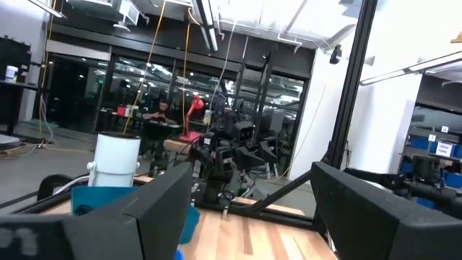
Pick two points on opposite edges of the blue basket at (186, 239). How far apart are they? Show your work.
Real span ≈ 7.8 cm
Edge pixels: (184, 243), (195, 209)
Span in pixels = √((195 - 184)² + (243 - 209)²) = 36 px
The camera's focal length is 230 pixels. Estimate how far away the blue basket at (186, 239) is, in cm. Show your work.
Depth = focal length × real span / span in pixels = 230 × 7.8 / 36 = 49.8 cm
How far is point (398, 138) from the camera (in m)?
3.726
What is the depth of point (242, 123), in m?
0.663
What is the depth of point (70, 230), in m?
0.036
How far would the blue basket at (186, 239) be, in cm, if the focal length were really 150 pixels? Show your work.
Depth = focal length × real span / span in pixels = 150 × 7.8 / 36 = 32.5 cm
